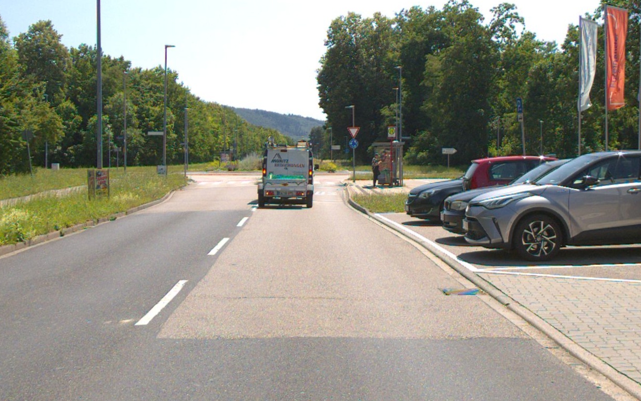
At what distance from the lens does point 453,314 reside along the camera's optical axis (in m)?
8.81

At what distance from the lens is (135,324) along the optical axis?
8.12 metres

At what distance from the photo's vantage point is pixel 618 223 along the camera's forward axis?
12517 millimetres

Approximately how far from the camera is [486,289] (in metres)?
10.4

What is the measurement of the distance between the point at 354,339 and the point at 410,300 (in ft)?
7.73

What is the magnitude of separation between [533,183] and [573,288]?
3.99 metres

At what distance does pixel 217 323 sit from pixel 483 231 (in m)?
5.99

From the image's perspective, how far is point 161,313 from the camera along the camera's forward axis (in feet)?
28.3

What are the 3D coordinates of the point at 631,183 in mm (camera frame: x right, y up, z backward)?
(4587, 234, -12546)

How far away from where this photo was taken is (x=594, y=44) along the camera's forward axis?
38255mm

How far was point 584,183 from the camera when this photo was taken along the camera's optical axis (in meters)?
12.5

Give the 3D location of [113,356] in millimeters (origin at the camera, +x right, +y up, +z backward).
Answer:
(-1644, -1176, -6806)

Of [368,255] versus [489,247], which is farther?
[368,255]

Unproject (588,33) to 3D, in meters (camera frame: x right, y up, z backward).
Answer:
(12.00, 7.10, -37.78)

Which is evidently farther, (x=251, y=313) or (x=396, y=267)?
(x=396, y=267)

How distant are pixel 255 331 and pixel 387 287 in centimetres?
325

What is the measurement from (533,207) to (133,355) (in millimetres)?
7377

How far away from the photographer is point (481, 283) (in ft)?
35.7

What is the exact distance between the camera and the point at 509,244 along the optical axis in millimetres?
12525

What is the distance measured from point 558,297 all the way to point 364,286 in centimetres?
241

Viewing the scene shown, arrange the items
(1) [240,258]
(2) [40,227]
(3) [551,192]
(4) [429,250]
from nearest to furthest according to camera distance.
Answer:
(3) [551,192] < (1) [240,258] < (4) [429,250] < (2) [40,227]

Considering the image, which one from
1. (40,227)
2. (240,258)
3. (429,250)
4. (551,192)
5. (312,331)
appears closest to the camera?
(312,331)

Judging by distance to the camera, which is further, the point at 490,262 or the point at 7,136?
the point at 7,136
